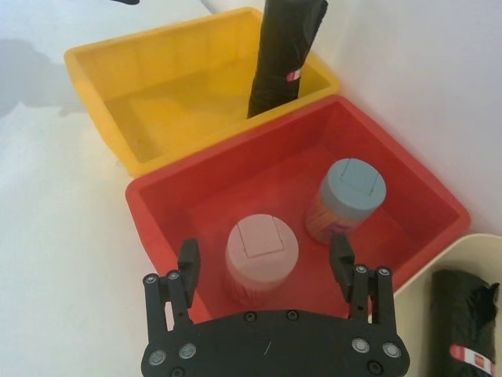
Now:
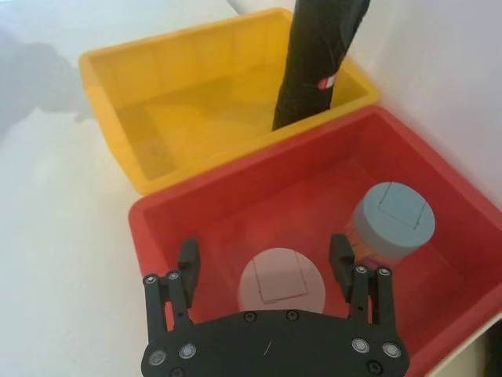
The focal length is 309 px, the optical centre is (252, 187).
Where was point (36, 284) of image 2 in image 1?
[37, 264]
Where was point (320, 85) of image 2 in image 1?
[288, 77]
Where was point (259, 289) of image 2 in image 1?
[243, 247]
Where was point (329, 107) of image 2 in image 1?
[296, 97]
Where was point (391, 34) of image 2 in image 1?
[348, 32]
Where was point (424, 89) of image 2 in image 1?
[377, 80]
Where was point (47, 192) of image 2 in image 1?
[39, 182]
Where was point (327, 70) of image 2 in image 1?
[294, 64]
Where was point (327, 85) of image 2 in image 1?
[294, 77]
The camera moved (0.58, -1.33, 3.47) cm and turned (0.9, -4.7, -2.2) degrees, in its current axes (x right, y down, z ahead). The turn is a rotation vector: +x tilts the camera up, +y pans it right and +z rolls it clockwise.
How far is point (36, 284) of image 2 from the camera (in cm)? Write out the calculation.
Match in image 1: (37, 264)
Lens distortion: small
Corrected for the turn = (37, 264) rotated by (-0.9, 4.7, 2.2) degrees = (69, 258)
Parallax in x = 69 − 36 = 33 px
Pixels from centre = 69 − 252 = -183 px
Depth = (focal length × move right − pixels from centre × move ahead) / parallax = (309 × 0.58 − (-183) × 3.47) / 33 = (179.22 − (-635.01)) / 33 = 814.23 / 33 = 24.7 cm
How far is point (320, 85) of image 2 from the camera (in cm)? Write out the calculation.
Match in image 1: (288, 77)
Lens distortion: small
Corrected for the turn = (288, 77) rotated by (-0.9, 4.7, 2.2) degrees = (318, 83)
Parallax in x = 318 − 320 = -2 px, too small to triangulate
Estimated depth ≈ 26.1 cm
